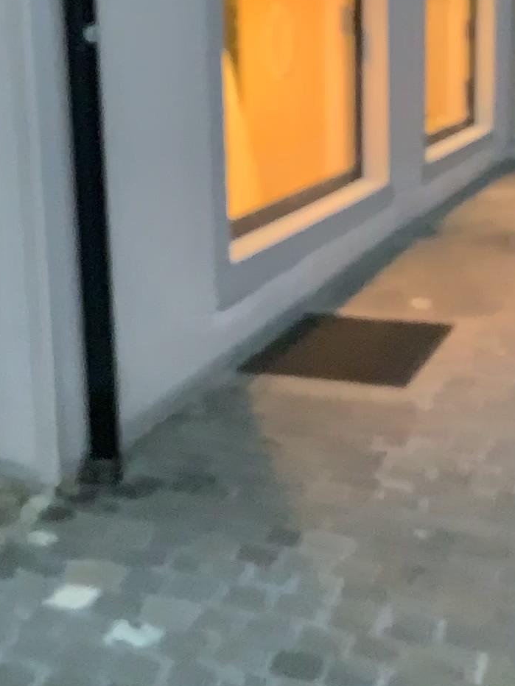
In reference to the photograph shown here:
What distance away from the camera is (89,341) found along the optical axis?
3305mm

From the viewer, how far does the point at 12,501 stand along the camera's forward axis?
3.21m

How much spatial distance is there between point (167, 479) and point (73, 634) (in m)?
0.86

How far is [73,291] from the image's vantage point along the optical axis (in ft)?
10.4

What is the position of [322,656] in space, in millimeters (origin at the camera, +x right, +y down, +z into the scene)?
(126, 620, 2466)

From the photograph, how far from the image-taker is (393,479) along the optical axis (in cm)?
334

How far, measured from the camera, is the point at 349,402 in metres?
3.96

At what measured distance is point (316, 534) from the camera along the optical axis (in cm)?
301

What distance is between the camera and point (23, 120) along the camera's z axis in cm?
302

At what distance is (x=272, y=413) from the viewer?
3.87 m

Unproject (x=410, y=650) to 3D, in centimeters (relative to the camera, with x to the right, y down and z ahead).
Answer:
(30, 61, 249)

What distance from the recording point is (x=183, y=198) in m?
3.90

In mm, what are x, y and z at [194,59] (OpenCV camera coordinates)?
(-208, -948, 3927)
